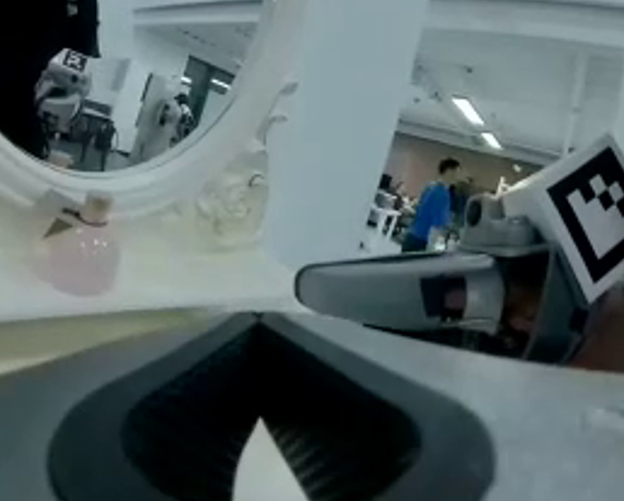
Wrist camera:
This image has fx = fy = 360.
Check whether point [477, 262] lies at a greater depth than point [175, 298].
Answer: No
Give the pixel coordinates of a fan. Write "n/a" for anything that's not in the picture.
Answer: n/a
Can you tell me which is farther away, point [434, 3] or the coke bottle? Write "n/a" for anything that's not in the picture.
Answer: n/a
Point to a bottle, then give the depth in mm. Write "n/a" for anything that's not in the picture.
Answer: [78, 245], 337 millimetres
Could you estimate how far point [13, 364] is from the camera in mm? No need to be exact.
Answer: Depth: 321 millimetres.
